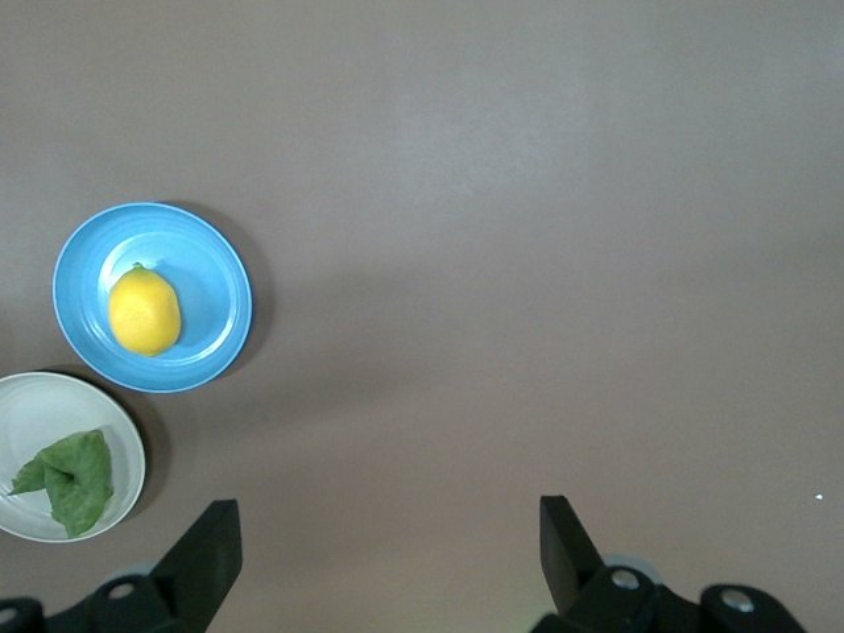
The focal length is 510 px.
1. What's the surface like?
It is a plain, smooth, greyish-brown surface.
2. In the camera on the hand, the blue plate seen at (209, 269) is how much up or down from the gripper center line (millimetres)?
up 68
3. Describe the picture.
A yellow lemon sits on a blue plate beside a white plate holding a crumpled green leafy item, with black gripper fingers at the bottom edge.
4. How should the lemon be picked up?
Grip it gently around its sides.
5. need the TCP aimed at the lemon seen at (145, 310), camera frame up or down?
up
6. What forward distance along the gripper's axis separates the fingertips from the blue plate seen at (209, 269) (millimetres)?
382
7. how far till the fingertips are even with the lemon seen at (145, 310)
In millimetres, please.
325
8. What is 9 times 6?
54
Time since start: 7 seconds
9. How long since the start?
It has been 7 seconds since the start.
